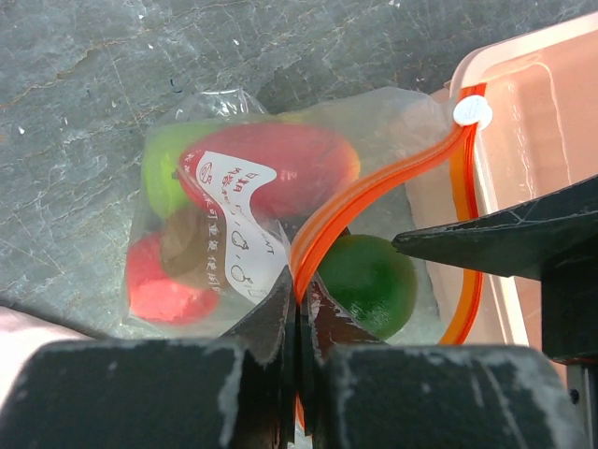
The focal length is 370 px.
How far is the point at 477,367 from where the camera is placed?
0.104ft

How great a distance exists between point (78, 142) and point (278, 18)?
20.6 centimetres

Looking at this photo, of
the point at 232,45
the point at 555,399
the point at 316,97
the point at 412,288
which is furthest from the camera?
the point at 316,97

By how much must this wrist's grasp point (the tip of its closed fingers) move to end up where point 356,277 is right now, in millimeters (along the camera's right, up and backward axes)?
(30, -9, -44)

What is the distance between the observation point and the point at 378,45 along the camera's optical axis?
36.0 centimetres

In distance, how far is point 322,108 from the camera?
1.123 feet

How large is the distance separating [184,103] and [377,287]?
0.236 meters

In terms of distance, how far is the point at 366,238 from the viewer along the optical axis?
0.682 feet

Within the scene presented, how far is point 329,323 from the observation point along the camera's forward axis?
8.7 cm

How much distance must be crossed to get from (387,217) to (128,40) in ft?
0.944

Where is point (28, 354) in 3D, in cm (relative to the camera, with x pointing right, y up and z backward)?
(-22.1, -10.5, -28.8)

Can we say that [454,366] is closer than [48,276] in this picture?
Yes

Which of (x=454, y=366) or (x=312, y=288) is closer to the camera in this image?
(x=454, y=366)

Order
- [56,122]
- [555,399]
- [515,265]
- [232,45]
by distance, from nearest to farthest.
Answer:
[555,399] → [515,265] → [56,122] → [232,45]

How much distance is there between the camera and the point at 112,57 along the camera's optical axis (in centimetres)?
29.9

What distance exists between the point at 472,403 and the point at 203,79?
339 millimetres

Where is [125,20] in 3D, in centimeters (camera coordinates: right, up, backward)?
(-14.8, 16.8, -29.8)

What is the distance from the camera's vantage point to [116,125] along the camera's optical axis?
0.305 m

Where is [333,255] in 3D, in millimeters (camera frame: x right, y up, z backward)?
(15, -17, -200)

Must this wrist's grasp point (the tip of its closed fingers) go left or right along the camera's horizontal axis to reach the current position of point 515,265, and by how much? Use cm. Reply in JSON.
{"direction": "right", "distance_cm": 10.1}

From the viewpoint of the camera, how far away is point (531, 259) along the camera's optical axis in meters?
0.161

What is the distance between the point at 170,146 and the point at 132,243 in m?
0.092

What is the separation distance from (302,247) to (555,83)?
0.395 meters

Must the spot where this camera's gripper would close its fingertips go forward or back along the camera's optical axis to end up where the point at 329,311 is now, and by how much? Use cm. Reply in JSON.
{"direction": "back", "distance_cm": 5.4}

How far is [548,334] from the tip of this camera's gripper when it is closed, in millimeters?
121

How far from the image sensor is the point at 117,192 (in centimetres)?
31.2

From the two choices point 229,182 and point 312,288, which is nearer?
point 312,288
